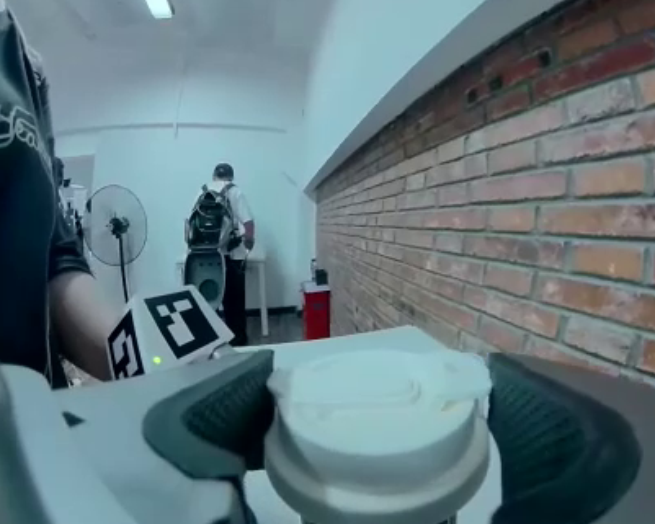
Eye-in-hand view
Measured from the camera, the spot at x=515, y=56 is 278 mm away.
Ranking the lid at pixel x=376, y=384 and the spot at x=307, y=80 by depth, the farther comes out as the spot at x=307, y=80.
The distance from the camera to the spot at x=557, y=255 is 280 mm.
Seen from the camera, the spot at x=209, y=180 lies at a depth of 2487 mm.
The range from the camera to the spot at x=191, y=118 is 2320 mm.
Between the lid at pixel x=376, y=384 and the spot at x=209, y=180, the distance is 2858 mm.
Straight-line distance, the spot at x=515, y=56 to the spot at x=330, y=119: 1055 mm.
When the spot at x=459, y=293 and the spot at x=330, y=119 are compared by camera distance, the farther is the spot at x=330, y=119.
